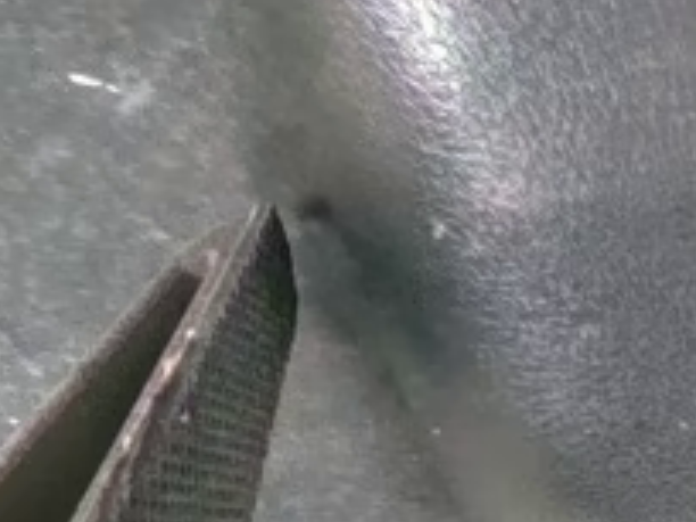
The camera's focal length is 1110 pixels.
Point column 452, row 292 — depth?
90 millimeters
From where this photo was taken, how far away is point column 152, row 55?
125 millimeters
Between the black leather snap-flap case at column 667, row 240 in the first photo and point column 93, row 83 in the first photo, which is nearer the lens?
the black leather snap-flap case at column 667, row 240 in the first photo
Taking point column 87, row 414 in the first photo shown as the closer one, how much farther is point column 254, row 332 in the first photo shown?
21 millimeters
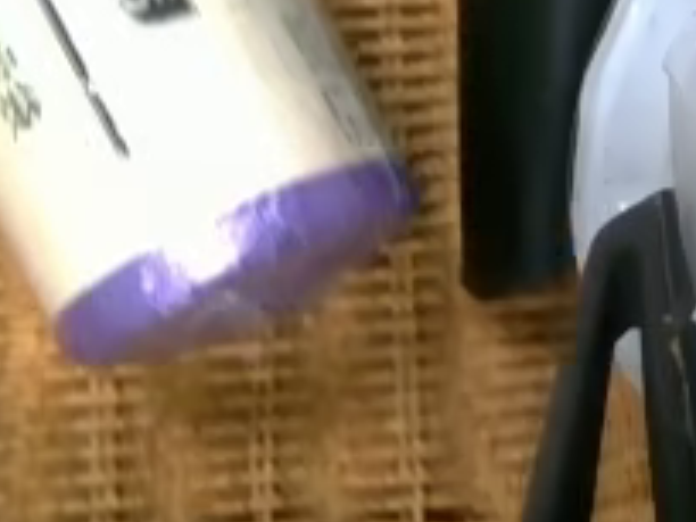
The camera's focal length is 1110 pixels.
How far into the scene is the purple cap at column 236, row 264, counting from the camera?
175 millimeters
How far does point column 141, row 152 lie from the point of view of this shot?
175 millimeters
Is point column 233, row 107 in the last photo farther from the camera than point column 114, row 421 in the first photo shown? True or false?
true
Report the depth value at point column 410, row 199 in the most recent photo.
193 millimeters
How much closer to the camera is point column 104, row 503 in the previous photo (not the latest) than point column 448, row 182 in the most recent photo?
148 millimeters
